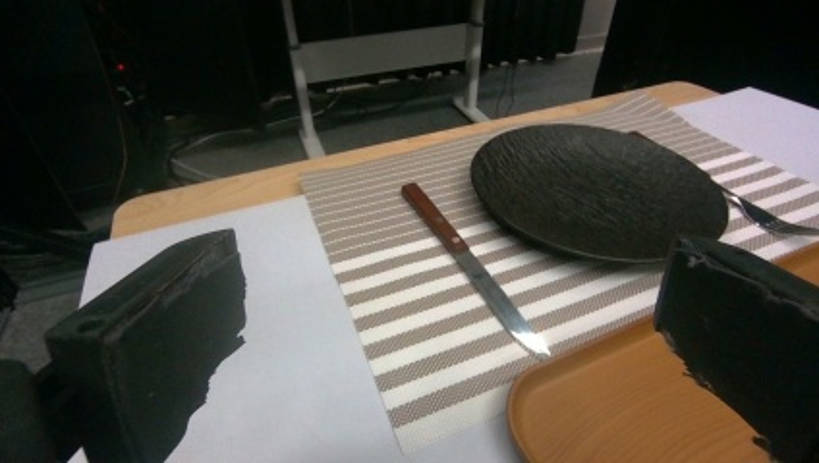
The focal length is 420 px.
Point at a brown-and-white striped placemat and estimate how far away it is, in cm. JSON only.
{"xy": [447, 361], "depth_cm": 25.3}
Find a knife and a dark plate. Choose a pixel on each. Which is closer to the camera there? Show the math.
Knife: pixel (481, 280), depth ≈ 29.8 cm
Dark plate: pixel (592, 191), depth ≈ 37.3 cm
Compare the depths: 29.8 < 37.3
Answer: knife
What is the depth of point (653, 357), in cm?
24.8
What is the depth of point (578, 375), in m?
0.240
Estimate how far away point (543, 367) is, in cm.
23.3
